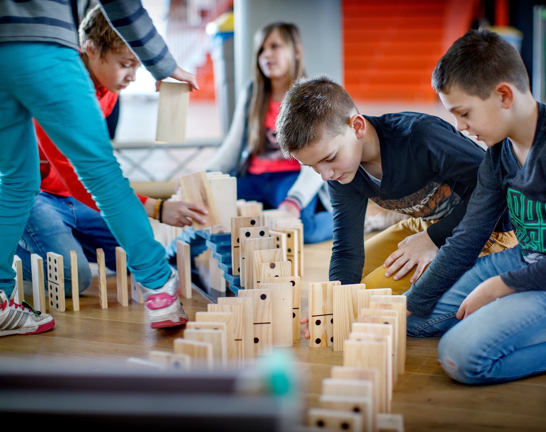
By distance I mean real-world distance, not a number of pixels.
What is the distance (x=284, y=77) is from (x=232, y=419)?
215cm

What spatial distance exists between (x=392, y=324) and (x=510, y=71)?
0.58m

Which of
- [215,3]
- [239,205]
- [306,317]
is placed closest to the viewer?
[306,317]

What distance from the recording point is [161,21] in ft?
33.2

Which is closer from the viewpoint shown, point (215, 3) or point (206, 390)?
point (206, 390)

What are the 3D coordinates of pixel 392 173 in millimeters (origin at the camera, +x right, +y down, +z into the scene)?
(315, -112, 1502)

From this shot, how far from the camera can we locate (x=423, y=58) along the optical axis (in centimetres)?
869

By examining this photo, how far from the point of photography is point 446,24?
8594 mm

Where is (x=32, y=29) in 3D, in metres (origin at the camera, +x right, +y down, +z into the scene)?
(-0.54, -0.42, 1.28)

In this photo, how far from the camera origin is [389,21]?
8.81 metres

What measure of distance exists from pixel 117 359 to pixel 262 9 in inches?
101

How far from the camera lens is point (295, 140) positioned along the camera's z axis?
1375 mm

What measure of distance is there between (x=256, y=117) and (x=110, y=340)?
4.63 feet

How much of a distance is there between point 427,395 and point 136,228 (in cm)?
78

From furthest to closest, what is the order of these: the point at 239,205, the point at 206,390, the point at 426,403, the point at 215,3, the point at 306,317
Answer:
1. the point at 215,3
2. the point at 239,205
3. the point at 306,317
4. the point at 426,403
5. the point at 206,390

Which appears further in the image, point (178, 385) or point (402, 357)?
point (402, 357)

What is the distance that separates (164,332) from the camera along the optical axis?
151 centimetres

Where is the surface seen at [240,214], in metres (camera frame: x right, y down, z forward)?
(-0.12, -0.01, 2.17)

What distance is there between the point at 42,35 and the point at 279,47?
1365 mm

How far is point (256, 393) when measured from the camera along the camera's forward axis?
2.00 ft

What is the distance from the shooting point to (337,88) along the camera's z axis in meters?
1.45

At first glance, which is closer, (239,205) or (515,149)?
(515,149)

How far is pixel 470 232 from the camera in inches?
53.1
